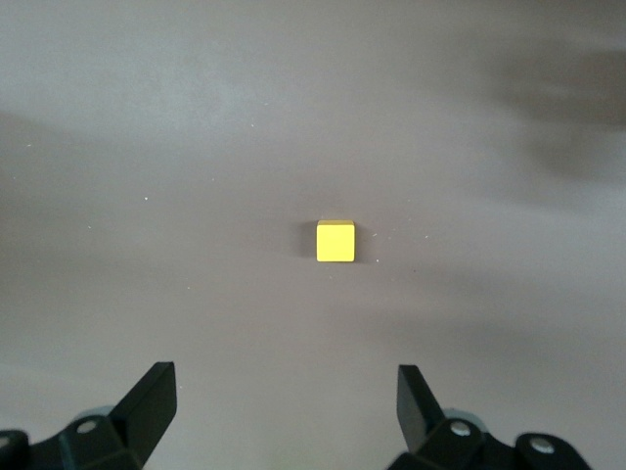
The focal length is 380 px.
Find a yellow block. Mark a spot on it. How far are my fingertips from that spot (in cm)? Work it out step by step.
Where the fingertips would meet: pixel (290, 374), depth ≈ 16.4 cm
Yellow block: pixel (335, 234), depth ≈ 50.6 cm
Forward = object depth − fingertip depth = 50.6 − 16.4 = 34.2 cm
Right of the fingertips ≈ 3.8 cm
Down from the fingertips ≈ -6.2 cm
Distance = √(forward² + right² + down²) = √(34.2² + 3.8² + (-6.2)²) = 35.0 cm
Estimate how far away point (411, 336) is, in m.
0.57
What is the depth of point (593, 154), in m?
0.51
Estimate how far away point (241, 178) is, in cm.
54.9
